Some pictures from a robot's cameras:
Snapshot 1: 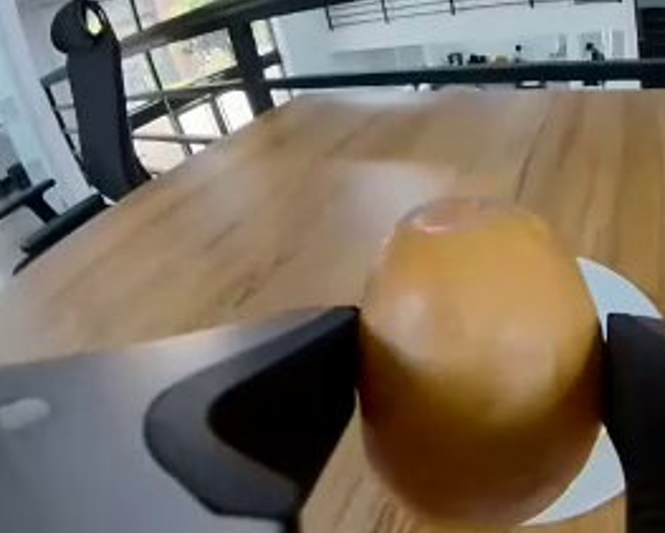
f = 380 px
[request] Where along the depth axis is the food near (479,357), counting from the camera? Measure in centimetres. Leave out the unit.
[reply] 8.0
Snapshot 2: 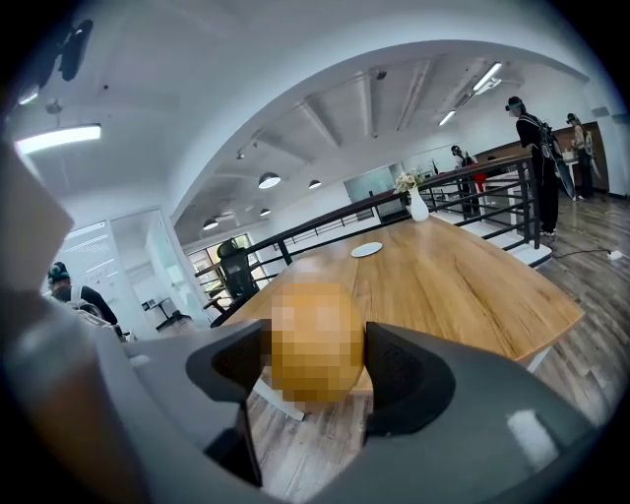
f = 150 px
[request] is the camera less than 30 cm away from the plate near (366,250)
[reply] no
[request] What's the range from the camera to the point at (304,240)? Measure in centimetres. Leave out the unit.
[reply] 710.9
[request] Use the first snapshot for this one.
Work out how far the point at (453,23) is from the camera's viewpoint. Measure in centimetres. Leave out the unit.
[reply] 457.9
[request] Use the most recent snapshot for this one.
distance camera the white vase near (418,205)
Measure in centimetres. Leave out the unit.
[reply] 77.0
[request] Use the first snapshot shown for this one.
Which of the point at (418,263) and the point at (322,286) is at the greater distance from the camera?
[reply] point at (322,286)
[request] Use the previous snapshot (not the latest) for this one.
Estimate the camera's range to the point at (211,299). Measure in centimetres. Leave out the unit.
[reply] 33.2
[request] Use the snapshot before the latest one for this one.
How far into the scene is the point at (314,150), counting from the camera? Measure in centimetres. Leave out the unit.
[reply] 49.2
